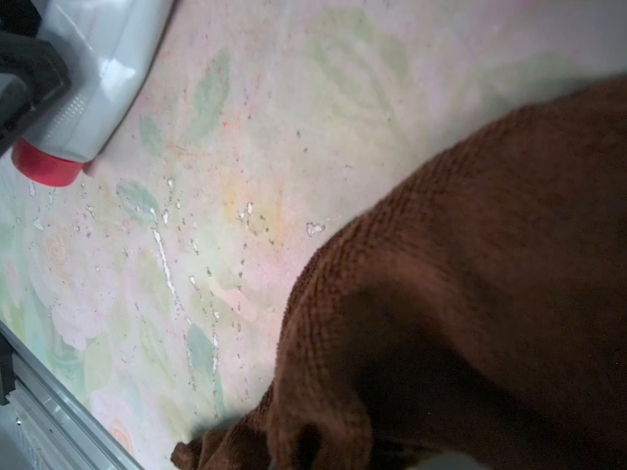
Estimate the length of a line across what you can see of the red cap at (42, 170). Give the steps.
Real size ~ 1.6 cm
Edge pixels: (38, 183), (50, 154)
Size in pixels = sqrt((50 - 38)**2 + (183 - 154)**2) = 31 px
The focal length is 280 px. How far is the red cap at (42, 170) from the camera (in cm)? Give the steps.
Distance from the camera = focal length * real size / size in pixels = 280 * 1.6 / 31 = 14.5 cm
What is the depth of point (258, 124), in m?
0.107
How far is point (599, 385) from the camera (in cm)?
7.0
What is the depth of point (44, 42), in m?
0.107
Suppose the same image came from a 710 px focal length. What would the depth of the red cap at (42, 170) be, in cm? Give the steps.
Distance from the camera = focal length * real size / size in pixels = 710 * 1.6 / 31 = 36.6 cm
